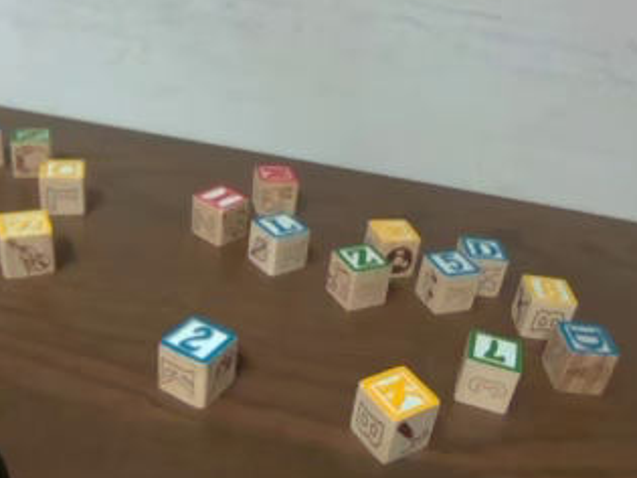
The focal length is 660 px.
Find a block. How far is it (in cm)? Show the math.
Pixel: (395, 406)
Opposite edges: (360, 381), (423, 444)
Apparent size = sqrt((423 - 360)^2 + (444 - 381)^2) = 89 px
Physical size: about 4.5 cm
Distance = focal length * physical size / apparent size = 660 * 4.5 / 89 = 33.4 cm
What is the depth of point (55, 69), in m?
0.612
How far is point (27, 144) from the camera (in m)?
0.501
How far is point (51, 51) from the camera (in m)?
0.604
